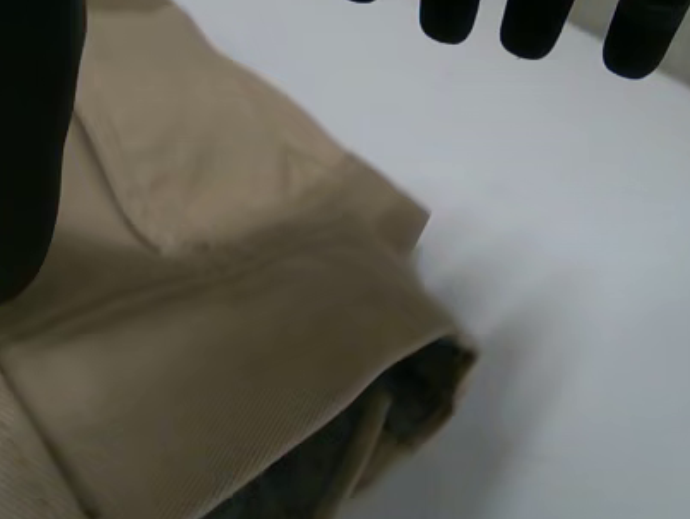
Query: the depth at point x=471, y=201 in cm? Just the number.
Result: 30.2
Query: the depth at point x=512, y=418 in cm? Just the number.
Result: 21.3
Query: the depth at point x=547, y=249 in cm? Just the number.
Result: 29.1
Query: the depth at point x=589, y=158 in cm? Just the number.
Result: 37.9
